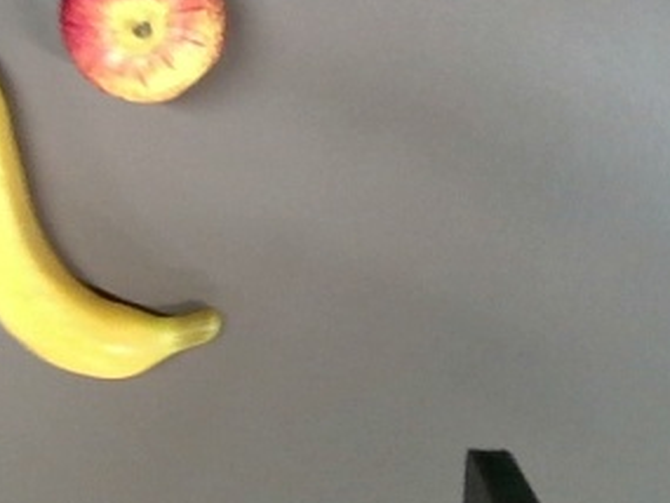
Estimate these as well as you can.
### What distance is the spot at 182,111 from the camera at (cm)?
I'd say 45.1 centimetres.

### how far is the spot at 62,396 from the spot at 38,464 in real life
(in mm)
About 44 millimetres, straight-line.

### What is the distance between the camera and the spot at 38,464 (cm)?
The camera is 50.8 centimetres from the spot at 38,464.

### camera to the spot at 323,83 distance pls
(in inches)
Its depth is about 17.8 inches.

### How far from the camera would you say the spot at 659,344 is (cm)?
51.3 centimetres from the camera.

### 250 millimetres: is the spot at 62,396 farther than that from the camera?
yes

